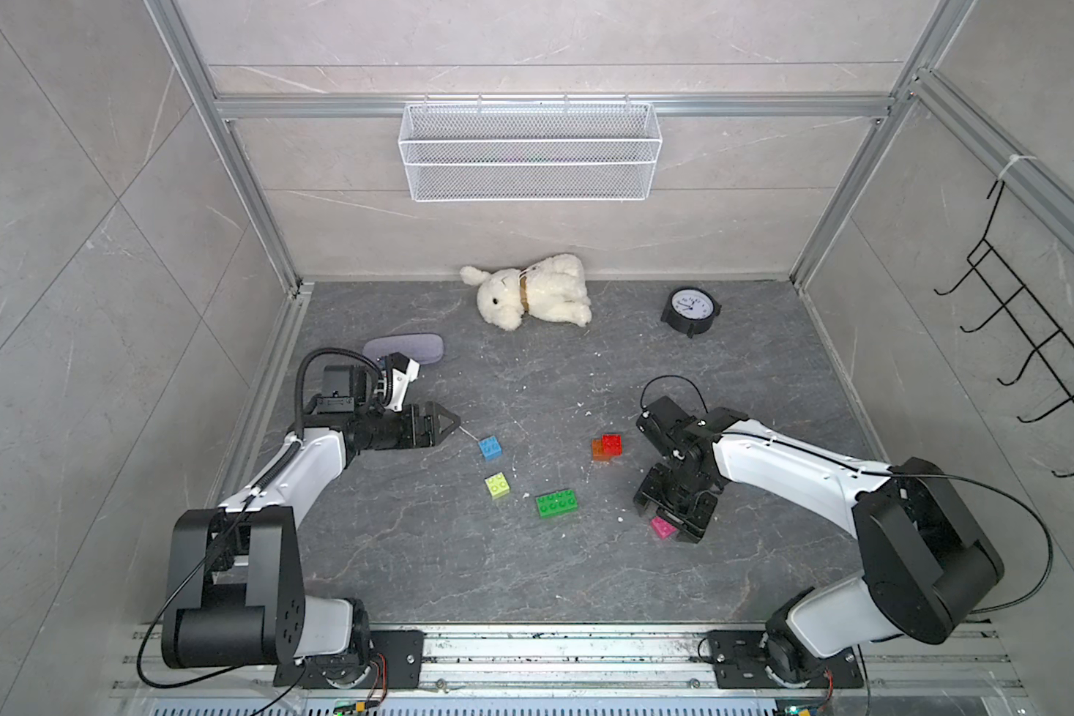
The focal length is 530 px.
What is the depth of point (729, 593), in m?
0.813
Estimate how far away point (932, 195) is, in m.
0.875
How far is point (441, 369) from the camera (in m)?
1.072
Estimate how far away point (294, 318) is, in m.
1.191
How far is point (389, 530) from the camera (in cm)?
87.5
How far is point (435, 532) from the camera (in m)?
0.869
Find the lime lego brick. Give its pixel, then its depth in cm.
(498, 485), 90.1 cm
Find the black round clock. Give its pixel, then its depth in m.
(690, 311), 1.136 m
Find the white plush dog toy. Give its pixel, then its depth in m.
(553, 285), 1.077 m
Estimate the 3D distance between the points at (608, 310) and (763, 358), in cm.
33.1
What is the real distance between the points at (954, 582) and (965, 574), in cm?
1.6
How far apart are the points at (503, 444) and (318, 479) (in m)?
0.430
